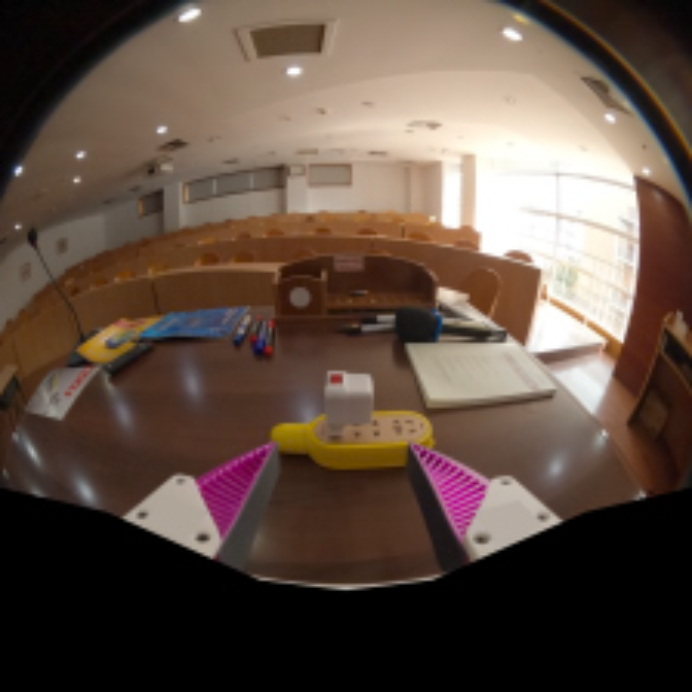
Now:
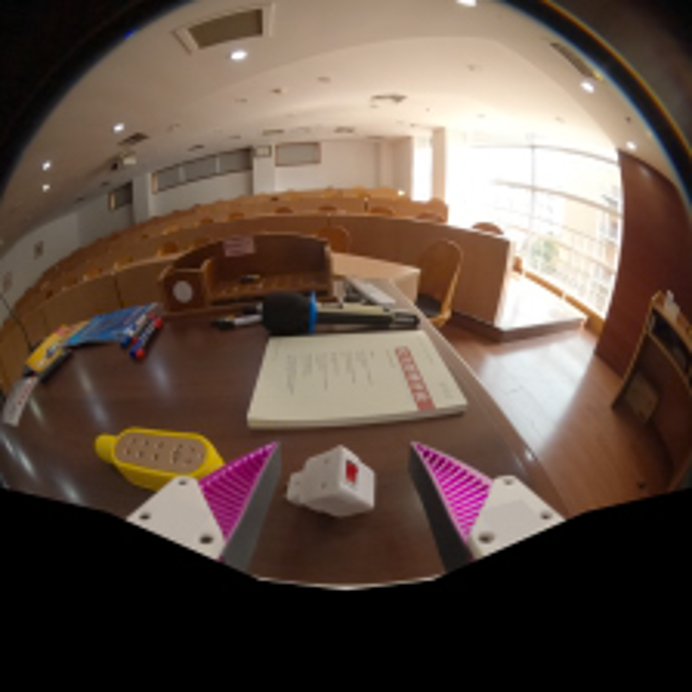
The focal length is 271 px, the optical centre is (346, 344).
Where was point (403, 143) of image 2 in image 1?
[433, 168]
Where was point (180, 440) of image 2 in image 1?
[395, 417]
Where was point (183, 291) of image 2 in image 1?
[300, 297]
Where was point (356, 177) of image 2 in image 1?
[387, 201]
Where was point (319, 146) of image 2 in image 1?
[351, 168]
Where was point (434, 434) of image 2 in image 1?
[545, 410]
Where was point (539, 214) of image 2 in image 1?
[562, 242]
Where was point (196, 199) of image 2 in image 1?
[228, 213]
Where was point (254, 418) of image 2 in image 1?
[433, 400]
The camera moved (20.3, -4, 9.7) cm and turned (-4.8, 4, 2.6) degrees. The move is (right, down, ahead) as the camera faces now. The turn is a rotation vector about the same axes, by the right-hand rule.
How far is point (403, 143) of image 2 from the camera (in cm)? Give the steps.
Same point in image 1: (433, 168)
Lens distortion: too large to triangulate
Depth by eye ≈ 519.0 cm
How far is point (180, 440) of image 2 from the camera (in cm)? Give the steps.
Same point in image 1: (395, 417)
Lens distortion: too large to triangulate
Depth by eye ≈ 22.1 cm
